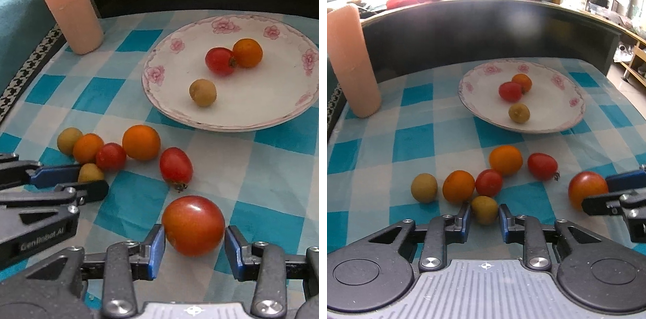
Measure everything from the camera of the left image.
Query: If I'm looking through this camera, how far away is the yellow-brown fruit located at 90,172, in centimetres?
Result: 21.7 cm.
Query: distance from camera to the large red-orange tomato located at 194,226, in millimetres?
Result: That's 130 mm.
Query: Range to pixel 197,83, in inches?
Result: It's roughly 8.9 in from the lens.
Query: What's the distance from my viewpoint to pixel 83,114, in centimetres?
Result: Maybe 29.5 cm.
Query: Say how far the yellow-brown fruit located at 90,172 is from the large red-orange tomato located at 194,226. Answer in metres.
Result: I get 0.120 m.
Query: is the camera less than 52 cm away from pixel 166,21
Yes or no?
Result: Yes.
